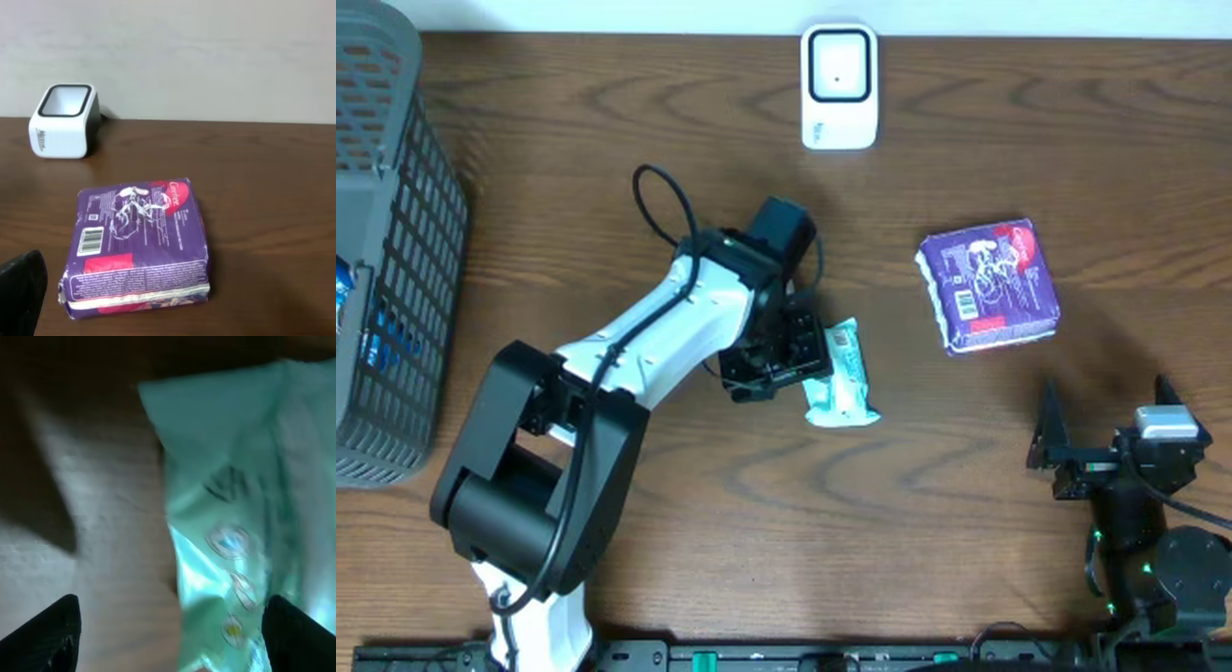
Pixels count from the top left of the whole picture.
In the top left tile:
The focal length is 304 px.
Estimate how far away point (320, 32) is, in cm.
50.8
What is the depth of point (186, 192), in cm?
29.3
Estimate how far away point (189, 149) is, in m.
0.502
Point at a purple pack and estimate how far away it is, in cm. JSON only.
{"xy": [140, 243], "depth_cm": 23.8}
